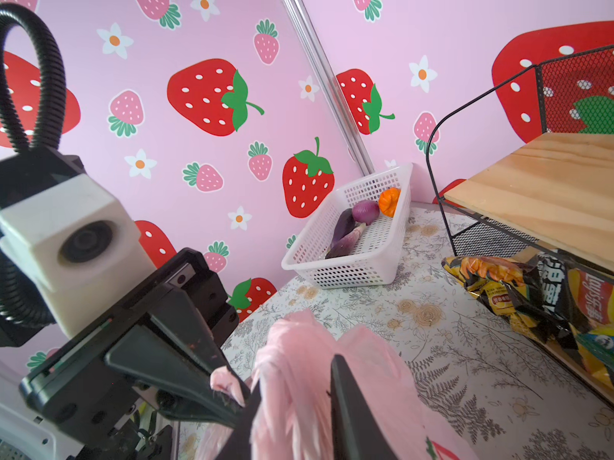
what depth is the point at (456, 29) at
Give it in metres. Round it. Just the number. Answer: 0.41
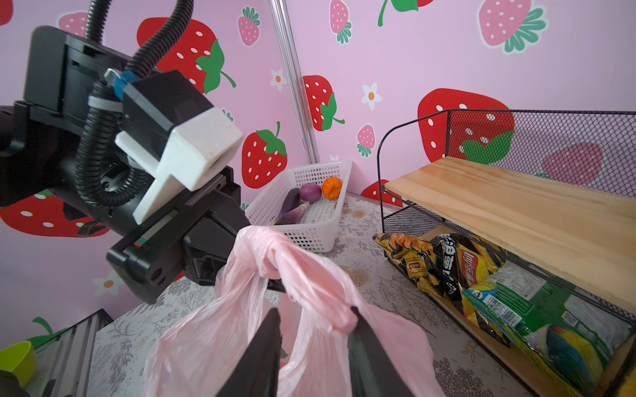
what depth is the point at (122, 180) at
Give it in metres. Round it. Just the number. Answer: 0.17
